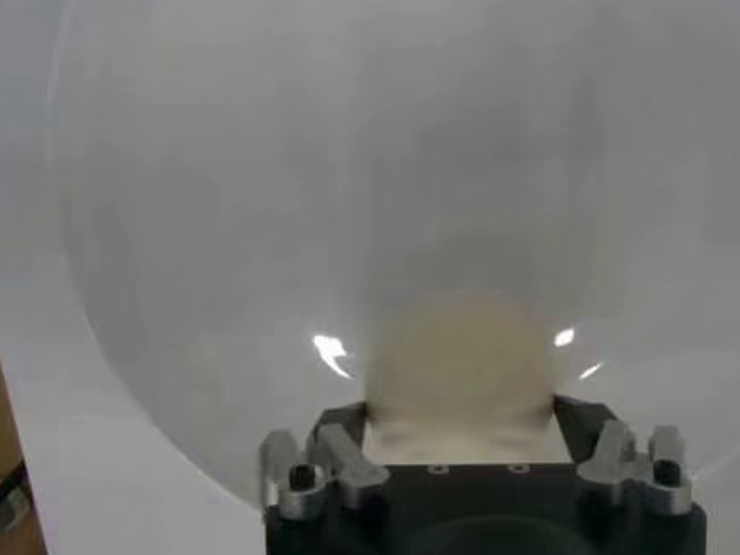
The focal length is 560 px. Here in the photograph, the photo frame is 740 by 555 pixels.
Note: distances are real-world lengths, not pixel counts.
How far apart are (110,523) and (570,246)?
0.250m

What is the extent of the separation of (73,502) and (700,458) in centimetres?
29.2

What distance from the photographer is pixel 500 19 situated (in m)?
0.212

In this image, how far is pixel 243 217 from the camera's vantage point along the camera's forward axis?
0.777 ft

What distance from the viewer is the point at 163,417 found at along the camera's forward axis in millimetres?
241

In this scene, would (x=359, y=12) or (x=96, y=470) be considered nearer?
(x=359, y=12)

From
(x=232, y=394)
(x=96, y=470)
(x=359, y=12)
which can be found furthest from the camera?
(x=96, y=470)

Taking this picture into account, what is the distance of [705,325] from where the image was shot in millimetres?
223

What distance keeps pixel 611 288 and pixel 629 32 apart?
0.103 metres

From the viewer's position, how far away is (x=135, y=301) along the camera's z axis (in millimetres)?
238

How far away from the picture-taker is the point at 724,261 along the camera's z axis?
0.217 m

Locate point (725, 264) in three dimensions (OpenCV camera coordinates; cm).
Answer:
(15.0, -0.6, 21.6)

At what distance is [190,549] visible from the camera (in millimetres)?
274

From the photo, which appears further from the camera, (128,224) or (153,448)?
(153,448)

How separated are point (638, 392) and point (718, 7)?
0.160 metres

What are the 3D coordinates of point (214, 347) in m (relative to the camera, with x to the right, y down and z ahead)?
(-0.066, 0.030, 0.248)

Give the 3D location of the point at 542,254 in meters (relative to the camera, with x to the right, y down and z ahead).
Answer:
(0.074, -0.010, 0.231)

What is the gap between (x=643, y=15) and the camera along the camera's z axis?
20.4 cm

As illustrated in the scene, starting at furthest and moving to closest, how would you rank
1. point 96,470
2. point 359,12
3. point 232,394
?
point 96,470, point 232,394, point 359,12

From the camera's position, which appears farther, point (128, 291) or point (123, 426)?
point (123, 426)

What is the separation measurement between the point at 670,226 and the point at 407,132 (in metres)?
0.117

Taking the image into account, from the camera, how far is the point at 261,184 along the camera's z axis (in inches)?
9.22

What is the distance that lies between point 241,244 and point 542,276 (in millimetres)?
128
